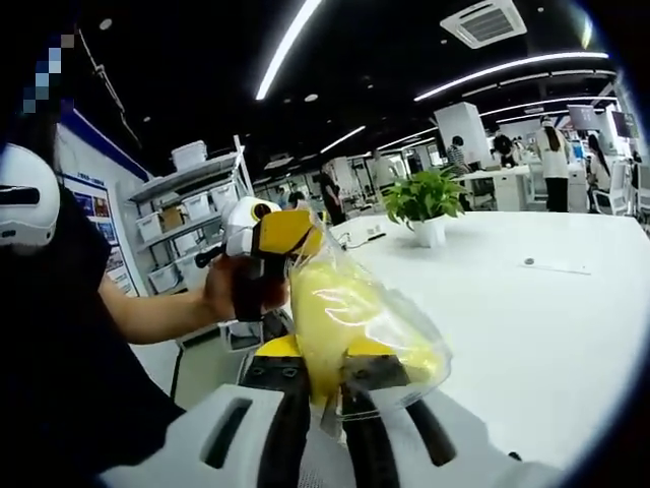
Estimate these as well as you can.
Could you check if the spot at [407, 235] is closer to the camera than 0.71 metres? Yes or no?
no
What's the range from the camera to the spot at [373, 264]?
0.885 metres
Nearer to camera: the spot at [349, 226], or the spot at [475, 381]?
the spot at [475, 381]
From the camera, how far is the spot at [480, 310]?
0.387 metres
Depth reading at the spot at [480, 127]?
4.008 metres
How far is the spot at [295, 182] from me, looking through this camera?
5.760 metres
